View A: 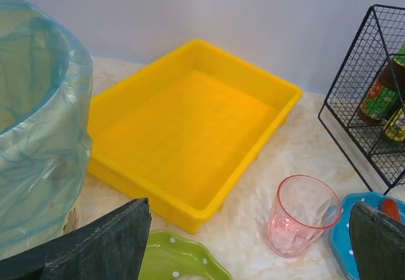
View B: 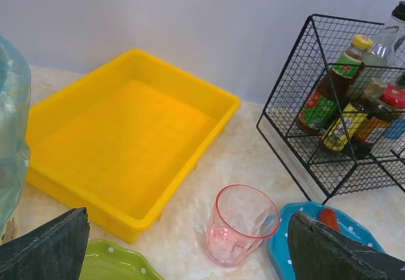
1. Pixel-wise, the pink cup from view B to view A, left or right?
Right.
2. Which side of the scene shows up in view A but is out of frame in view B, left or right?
Left.
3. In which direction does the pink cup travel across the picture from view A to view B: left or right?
Left.
